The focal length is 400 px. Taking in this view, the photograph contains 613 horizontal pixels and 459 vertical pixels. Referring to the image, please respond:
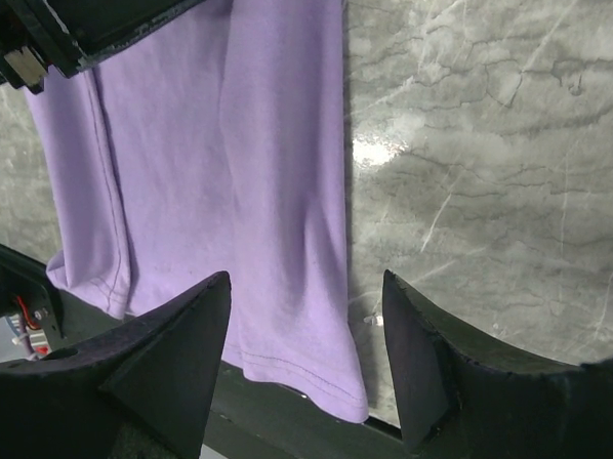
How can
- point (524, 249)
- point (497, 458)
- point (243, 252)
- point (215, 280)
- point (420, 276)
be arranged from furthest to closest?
point (243, 252) > point (420, 276) > point (524, 249) > point (215, 280) > point (497, 458)

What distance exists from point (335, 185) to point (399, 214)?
1.30 inches

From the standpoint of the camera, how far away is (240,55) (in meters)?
0.176

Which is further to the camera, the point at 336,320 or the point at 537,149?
the point at 336,320

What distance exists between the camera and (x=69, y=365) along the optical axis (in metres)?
0.067

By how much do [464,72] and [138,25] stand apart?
120 mm

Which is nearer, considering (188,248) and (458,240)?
(458,240)

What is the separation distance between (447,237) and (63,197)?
0.855ft

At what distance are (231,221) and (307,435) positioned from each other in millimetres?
160

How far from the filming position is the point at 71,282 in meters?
0.311

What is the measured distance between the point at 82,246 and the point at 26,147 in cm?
11.1

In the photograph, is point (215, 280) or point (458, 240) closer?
point (215, 280)

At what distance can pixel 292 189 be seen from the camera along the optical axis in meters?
0.192

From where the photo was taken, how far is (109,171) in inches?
11.17

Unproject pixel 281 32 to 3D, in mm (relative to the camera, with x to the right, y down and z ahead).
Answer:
(-10, -82, 167)

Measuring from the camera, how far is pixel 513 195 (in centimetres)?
15.5

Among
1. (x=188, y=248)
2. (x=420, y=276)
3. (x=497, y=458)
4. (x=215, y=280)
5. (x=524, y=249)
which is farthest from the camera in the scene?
(x=188, y=248)

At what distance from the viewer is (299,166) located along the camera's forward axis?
0.622 ft

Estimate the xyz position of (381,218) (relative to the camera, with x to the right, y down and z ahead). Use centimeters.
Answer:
(3.6, -0.5, 19.0)

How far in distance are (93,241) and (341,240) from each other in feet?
0.678

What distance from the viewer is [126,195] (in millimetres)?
287

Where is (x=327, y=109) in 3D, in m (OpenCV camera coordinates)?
(0.010, -0.055, 0.183)

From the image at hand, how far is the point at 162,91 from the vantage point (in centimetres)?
23.2
